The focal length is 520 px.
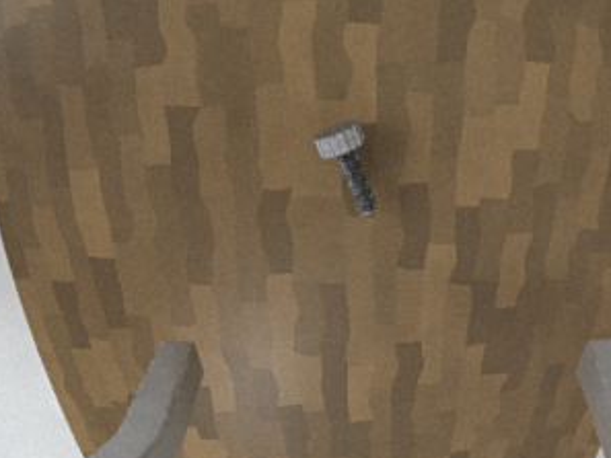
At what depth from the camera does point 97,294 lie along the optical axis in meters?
0.18

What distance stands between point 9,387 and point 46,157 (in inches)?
4.44

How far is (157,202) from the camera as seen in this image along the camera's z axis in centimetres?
16.8

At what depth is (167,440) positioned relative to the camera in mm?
104

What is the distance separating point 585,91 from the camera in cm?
14.9

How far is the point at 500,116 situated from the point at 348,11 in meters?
0.06

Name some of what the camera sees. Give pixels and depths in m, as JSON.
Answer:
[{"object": "bolt", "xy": [342, 146], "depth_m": 0.146}]

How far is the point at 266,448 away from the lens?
0.21 meters

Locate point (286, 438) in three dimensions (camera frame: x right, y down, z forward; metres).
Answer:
(-0.010, 0.089, 0.210)

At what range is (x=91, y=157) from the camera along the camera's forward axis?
0.16m

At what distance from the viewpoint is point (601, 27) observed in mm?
140

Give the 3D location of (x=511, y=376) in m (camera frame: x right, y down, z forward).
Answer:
(0.083, 0.061, 0.196)

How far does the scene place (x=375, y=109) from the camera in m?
0.15
